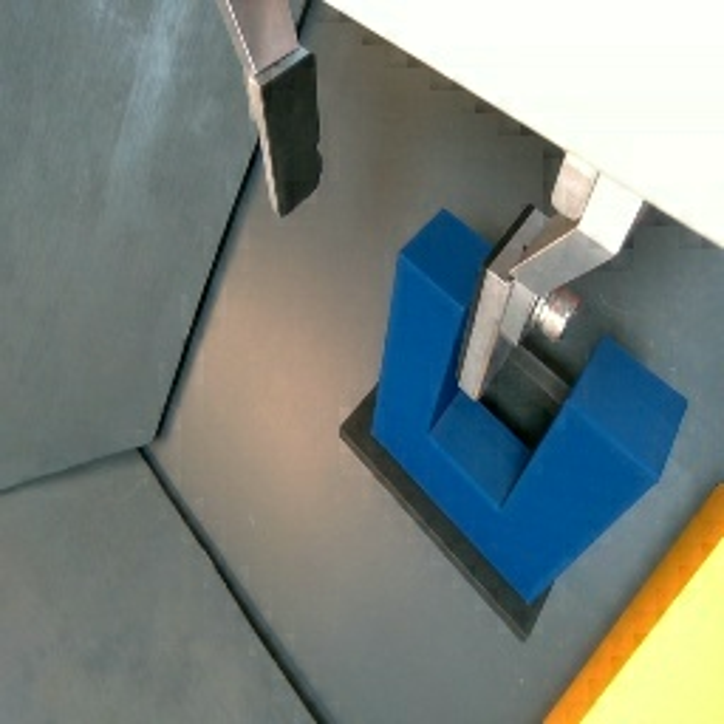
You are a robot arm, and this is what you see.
delta depth the surface at (49, 156) vs the surface at (287, 32)? -> about 16.0 centimeters
From this vantage point, how far off is the surface at (386, 196)? -> about 26.7 centimeters
Ranking the surface at (298, 304) and the surface at (595, 634) by distance from the camera, which comes out farther? -> the surface at (298, 304)
